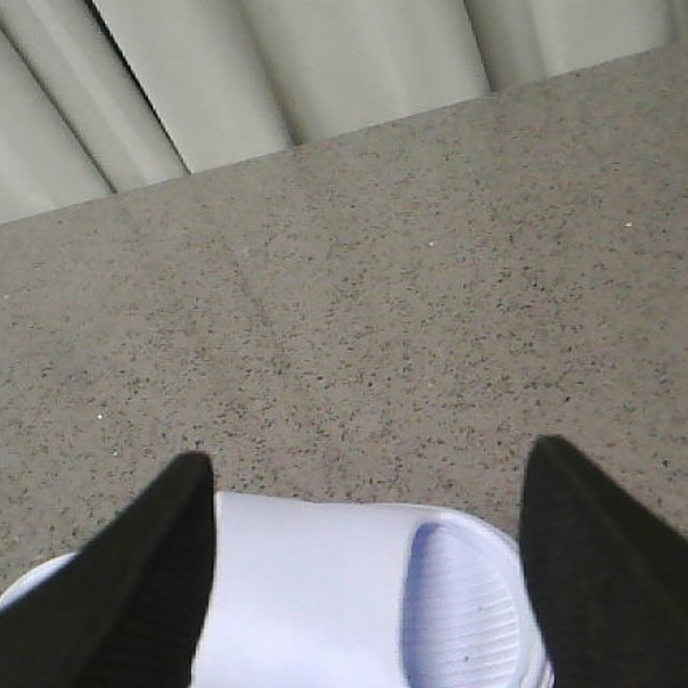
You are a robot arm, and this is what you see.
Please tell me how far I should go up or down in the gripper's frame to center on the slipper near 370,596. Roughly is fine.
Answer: 5 inches down.
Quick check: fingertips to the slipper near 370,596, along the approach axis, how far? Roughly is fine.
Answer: Roughly 5 inches.
